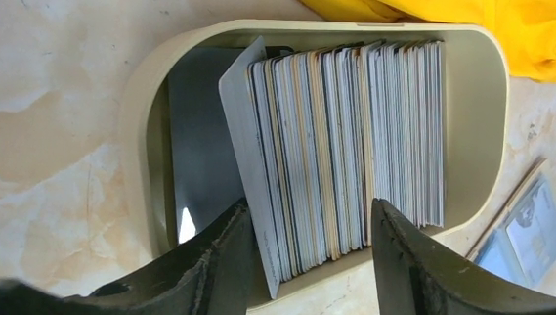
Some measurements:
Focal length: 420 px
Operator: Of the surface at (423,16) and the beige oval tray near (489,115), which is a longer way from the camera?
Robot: the beige oval tray near (489,115)
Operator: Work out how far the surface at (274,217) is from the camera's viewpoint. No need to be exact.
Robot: 16 centimetres
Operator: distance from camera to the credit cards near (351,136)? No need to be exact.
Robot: 17 centimetres
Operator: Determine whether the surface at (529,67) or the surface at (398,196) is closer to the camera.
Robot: the surface at (398,196)
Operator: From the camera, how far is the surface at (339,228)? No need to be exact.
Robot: 18 centimetres
